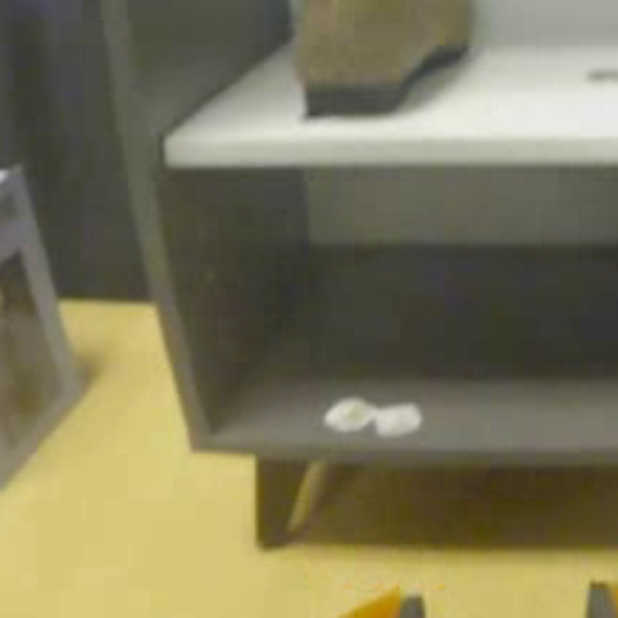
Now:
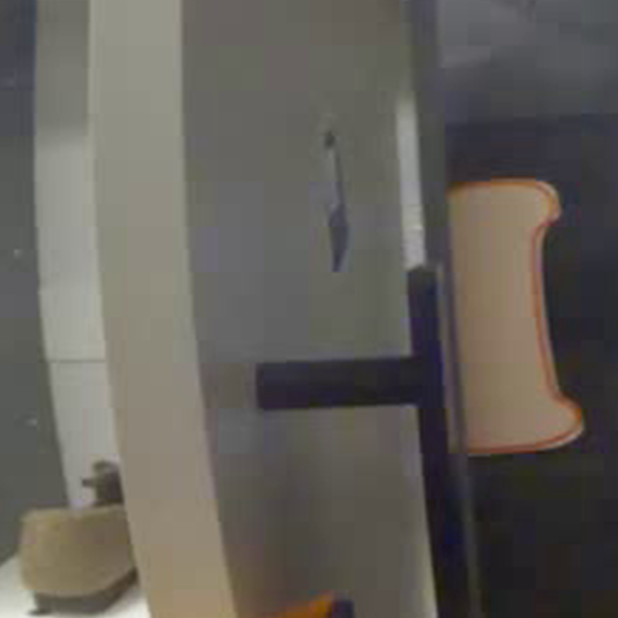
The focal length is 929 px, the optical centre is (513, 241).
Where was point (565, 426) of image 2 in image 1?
out of view
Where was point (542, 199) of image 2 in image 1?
out of view
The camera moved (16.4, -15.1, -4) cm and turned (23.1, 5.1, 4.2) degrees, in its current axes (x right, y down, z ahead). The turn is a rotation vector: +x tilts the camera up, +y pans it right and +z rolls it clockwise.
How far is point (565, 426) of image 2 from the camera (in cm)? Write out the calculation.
Match in image 1: out of view, so can't triangulate
Estimated depth ≈ 98.6 cm
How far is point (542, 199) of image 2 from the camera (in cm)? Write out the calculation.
Match in image 1: out of view, so can't triangulate
Estimated depth ≈ 98.1 cm
